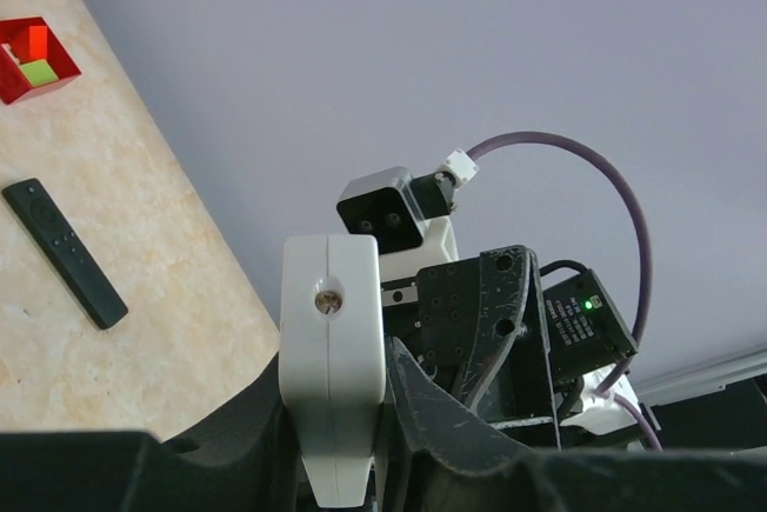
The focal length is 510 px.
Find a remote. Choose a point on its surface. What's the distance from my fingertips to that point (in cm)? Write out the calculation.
Where the fingertips would meet: at (344, 348), depth ≈ 14.9 cm
Remote: at (26, 194), depth ≈ 44.7 cm
Forward = object depth - fingertip depth = 44.7 - 14.9 = 29.8 cm
Right of the fingertips ≈ -28.3 cm
Down from the fingertips ≈ -9.7 cm
Total distance = √(forward² + right² + down²) = √(29.8² + (-28.3)² + (-9.7)²) = 42.2 cm
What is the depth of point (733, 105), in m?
0.664
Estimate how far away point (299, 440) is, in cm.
11.3
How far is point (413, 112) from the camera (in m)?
0.724
